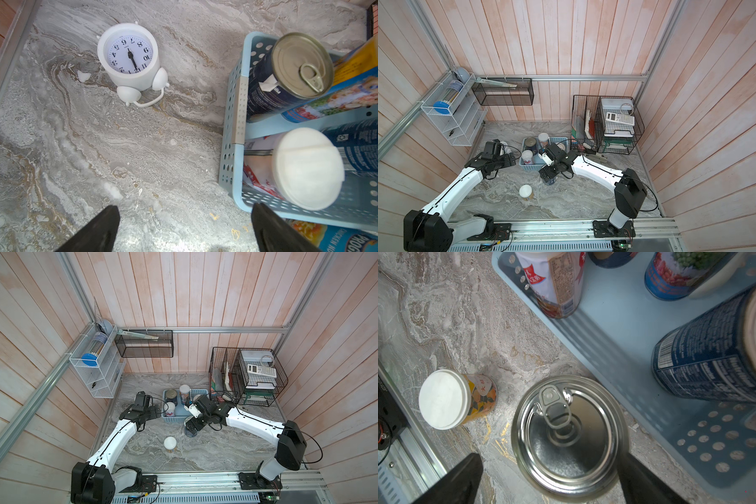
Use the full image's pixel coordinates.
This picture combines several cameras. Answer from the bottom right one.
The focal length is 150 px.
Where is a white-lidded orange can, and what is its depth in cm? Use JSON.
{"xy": [445, 398], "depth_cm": 17.3}
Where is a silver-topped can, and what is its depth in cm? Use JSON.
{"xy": [569, 438], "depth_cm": 11.2}
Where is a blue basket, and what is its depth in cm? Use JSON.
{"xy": [612, 319], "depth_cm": 21.3}
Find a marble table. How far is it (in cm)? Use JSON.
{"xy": [449, 313], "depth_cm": 26.8}
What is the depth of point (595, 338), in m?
0.216
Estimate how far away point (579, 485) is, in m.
0.108
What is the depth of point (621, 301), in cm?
21.3
